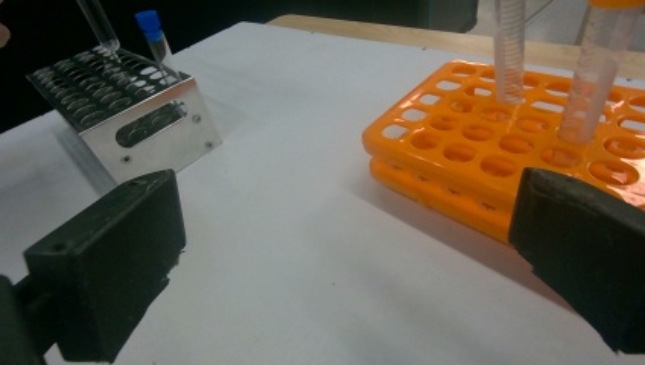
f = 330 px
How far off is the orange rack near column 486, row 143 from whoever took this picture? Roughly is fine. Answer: 19 cm
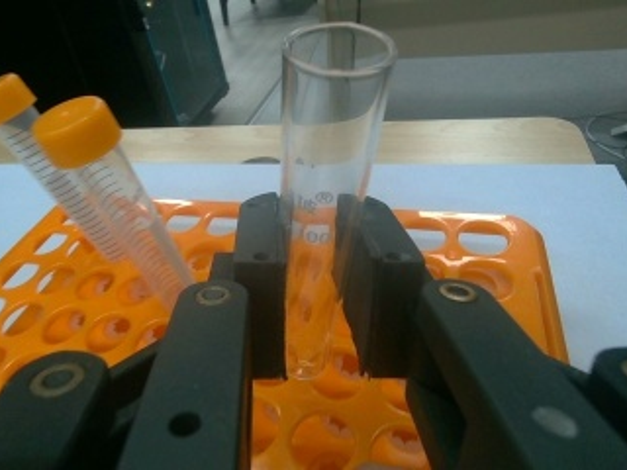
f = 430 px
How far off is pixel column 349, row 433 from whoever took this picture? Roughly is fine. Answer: 12 cm
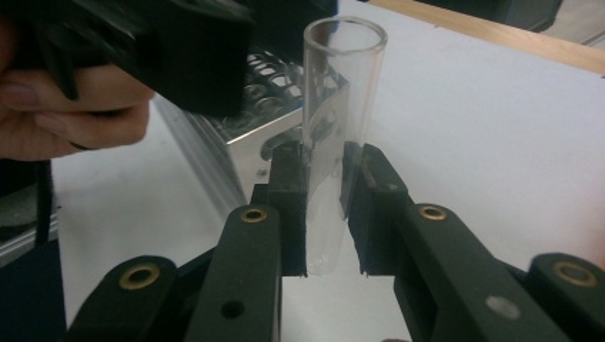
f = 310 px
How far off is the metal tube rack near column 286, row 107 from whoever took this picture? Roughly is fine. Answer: 21 cm
